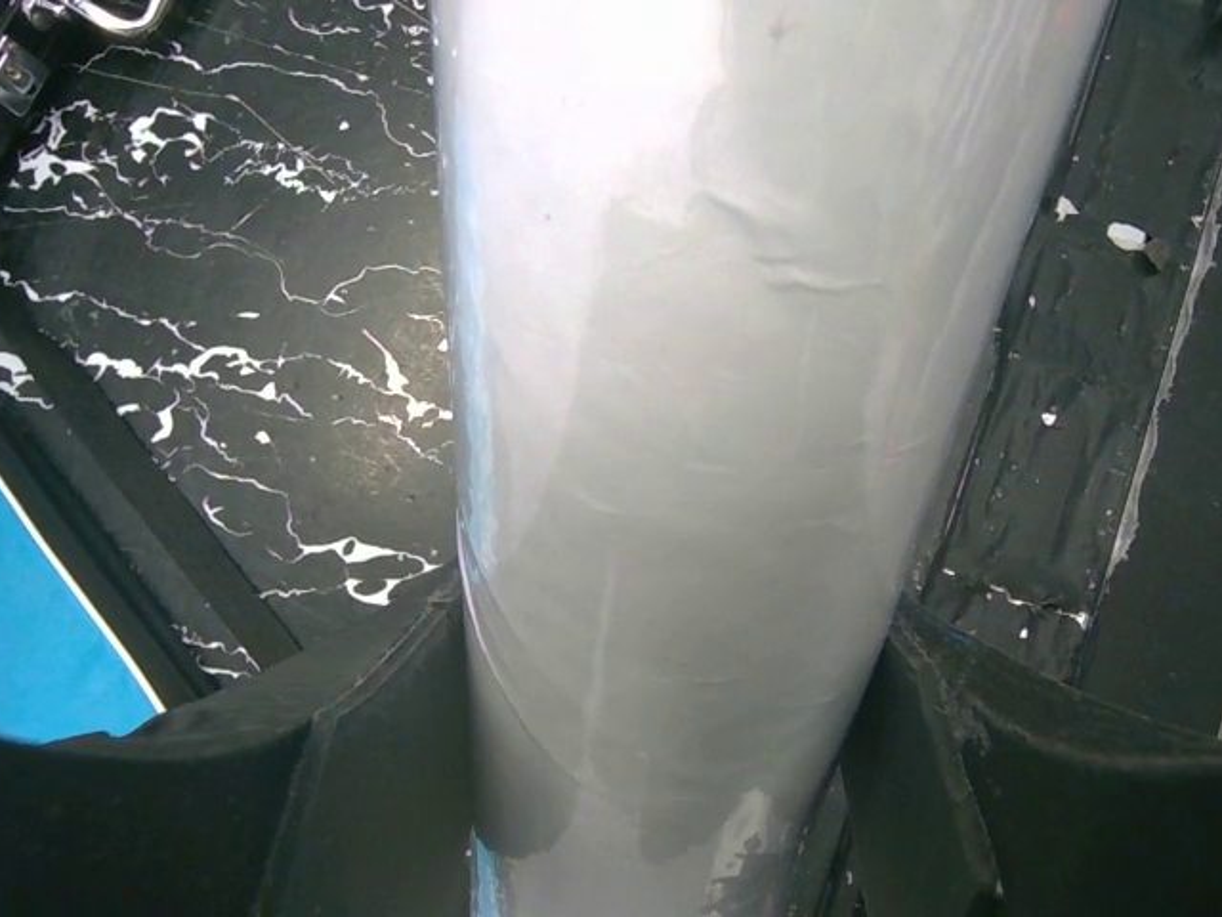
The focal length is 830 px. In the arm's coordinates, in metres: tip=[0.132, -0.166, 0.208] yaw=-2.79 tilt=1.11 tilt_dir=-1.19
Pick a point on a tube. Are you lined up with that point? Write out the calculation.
Tube: pixel (745, 172)
Going straight down, the gripper lands at: (659, 564)
Error right in the image: about 0.014 m
Error up in the image: about 0.019 m
Image right, in the arm's axes = (cos(yaw), sin(yaw)) = (cos(-2.79), sin(-2.79)) = (-0.939, -0.344)
Image up, in the arm's axes = (-sin(yaw), cos(yaw)) = (0.344, -0.939)
Move = error right * image right + error up * image up = 0.014 * (-0.939, -0.344) + 0.019 * (0.344, -0.939) = (-0.007, -0.023) m
Goal = tip + move = (0.132, -0.166) + (-0.007, -0.023) = (0.125, -0.189) m
Length of the move = sqrt((-0.007)^2 + (-0.023)^2) = 0.024 m
Lined up (within 0.02 m)? 0.024 >= 0.02, so no
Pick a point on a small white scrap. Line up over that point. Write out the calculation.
Small white scrap: pixel (1129, 237)
Going straight down, the gripper lands at: (659, 564)
Error right in the image: about 0.189 m
Error up in the image: about 0.165 m
Image right, in the arm's axes = (cos(yaw), sin(yaw)) = (cos(-2.79), sin(-2.79)) = (-0.939, -0.344)
Image up, in the arm's axes = (-sin(yaw), cos(yaw)) = (0.344, -0.939)
Move = error right * image right + error up * image up = 0.189 * (-0.939, -0.344) + 0.165 * (0.344, -0.939) = (-0.121, -0.220) m
Goal = tip + move = (0.132, -0.166) + (-0.121, -0.220) = (0.011, -0.386) m
Length of the move = sqrt((-0.121)^2 + (-0.220)^2) = 0.251 m
Lined up to begin with (within 0.02 m)? 0.251 >= 0.02, so no
